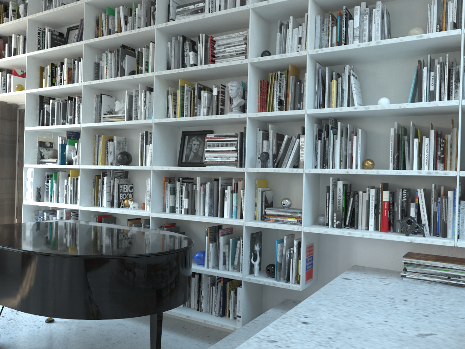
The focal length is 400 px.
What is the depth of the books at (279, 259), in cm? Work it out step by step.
Endpoints: (280, 242), (277, 281)
Physical size ≈ 26.0 cm
Apparent size = √((280 − 277)² + (281 − 242)²) = 39 px
Distance from the camera = focal length × physical size ÷ apparent size = 400 × 26.0 ÷ 39 = 266.7 cm
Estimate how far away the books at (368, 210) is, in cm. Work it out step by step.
Endpoints: (370, 185), (368, 230)
Physical size ≈ 27.7 cm
Apparent size = √((370 − 368)² + (230 − 185)²) = 45 px
Distance from the camera = focal length × physical size ÷ apparent size = 400 × 27.7 ÷ 45 = 246.2 cm
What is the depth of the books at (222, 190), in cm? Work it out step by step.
Endpoints: (225, 177), (223, 217)
Physical size ≈ 30.3 cm
Apparent size = √((225 − 223)² + (217 − 177)²) = 40 px
Distance from the camera = focal length × physical size ÷ apparent size = 400 × 30.3 ÷ 40 = 303.0 cm
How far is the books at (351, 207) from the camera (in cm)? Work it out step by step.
Endpoints: (352, 191), (350, 227)
Physical size ≈ 23.0 cm
Apparent size = √((352 − 350)² + (227 − 191)²) = 36 px
Distance from the camera = focal length × physical size ÷ apparent size = 400 × 23.0 ÷ 36 = 255.6 cm
